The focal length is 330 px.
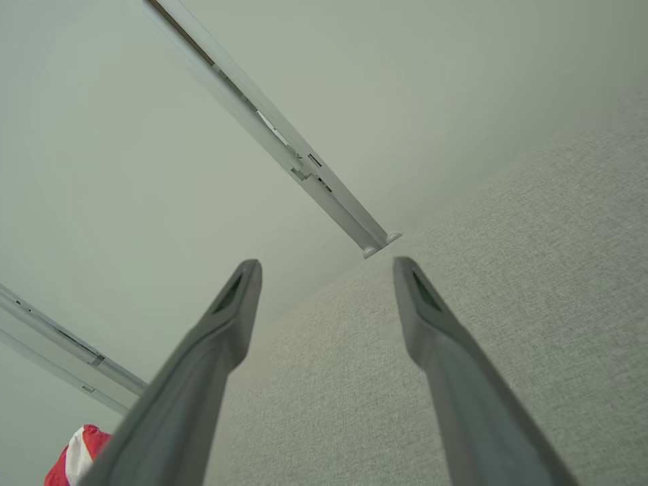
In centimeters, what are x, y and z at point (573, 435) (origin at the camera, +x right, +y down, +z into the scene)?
(12.9, 10.0, 17.1)

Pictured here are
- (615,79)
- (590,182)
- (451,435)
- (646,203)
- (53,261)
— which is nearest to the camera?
(451,435)

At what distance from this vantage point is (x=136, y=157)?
0.762 meters

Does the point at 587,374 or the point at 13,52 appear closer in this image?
the point at 587,374

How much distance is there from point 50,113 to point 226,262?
0.530 metres

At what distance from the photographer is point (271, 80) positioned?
64.3 centimetres

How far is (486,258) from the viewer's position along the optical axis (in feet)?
1.003

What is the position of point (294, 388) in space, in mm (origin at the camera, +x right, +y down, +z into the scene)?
(-32, 160, 365)

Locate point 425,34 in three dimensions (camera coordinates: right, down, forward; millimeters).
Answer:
(176, -362, 574)

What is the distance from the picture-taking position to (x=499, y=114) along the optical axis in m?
0.624

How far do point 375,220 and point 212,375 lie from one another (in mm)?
714

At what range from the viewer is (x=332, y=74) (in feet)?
2.046

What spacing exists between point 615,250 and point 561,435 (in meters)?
0.130

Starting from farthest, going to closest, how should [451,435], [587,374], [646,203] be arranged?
[646,203] → [587,374] → [451,435]

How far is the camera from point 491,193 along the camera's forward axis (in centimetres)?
38.3

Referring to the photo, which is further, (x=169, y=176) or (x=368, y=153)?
(x=169, y=176)

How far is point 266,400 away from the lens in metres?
0.390

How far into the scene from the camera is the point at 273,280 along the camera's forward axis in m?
0.892

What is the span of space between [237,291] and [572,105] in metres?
0.742

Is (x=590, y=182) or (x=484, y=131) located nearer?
(x=590, y=182)

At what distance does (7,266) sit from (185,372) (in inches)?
52.64

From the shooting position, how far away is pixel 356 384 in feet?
0.994

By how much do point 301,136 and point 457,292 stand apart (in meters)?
0.500
